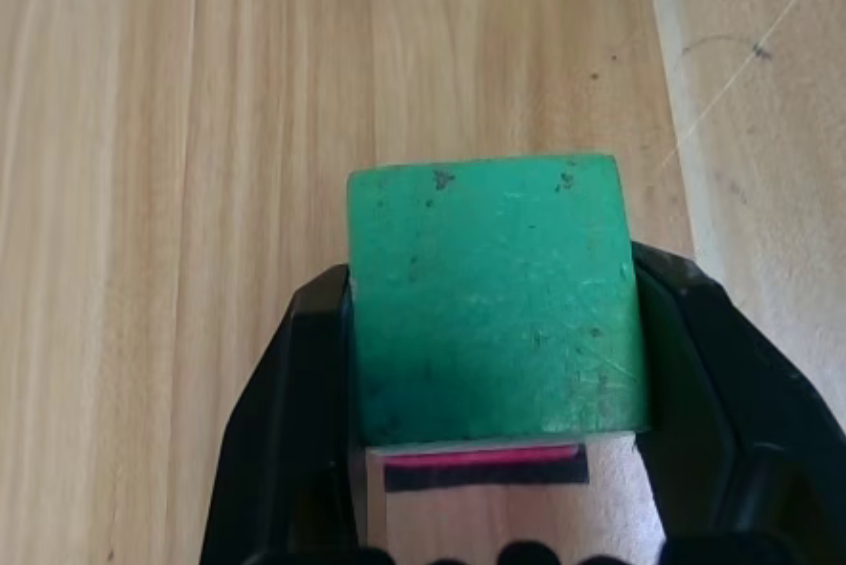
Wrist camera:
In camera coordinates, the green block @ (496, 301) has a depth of 104 millimetres.
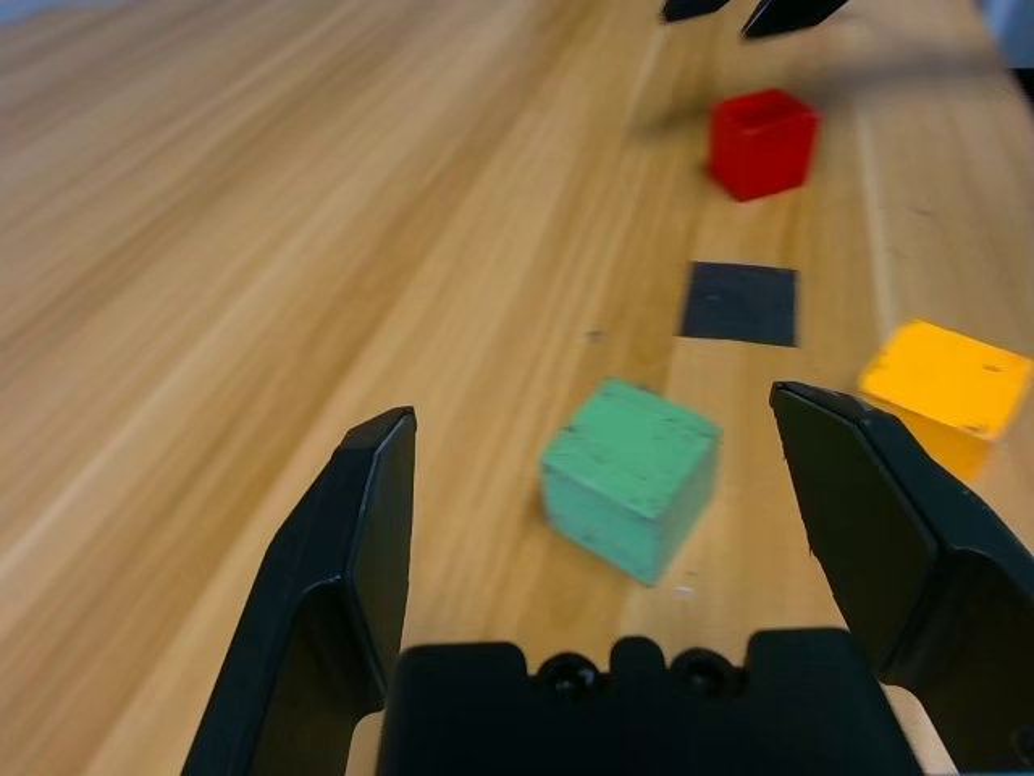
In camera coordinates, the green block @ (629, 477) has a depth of 180 millimetres.
